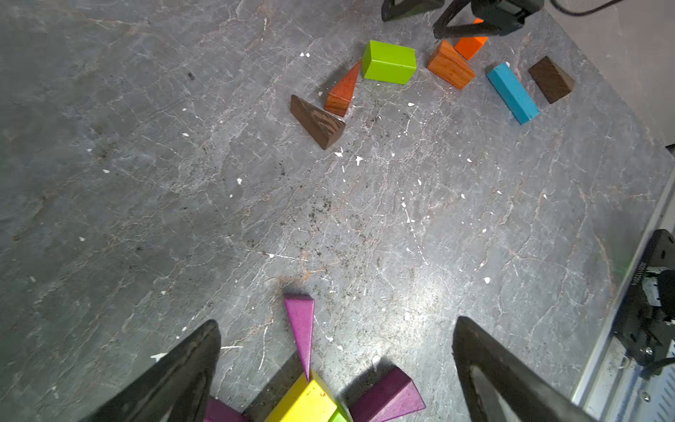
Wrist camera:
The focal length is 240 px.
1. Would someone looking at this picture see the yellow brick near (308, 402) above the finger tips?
no
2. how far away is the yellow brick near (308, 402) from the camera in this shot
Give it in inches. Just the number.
7.2
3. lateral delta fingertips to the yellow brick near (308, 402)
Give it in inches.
0.9 left
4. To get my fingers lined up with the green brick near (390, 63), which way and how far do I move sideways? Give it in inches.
2.5 right
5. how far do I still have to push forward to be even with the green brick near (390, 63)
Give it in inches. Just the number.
10.3
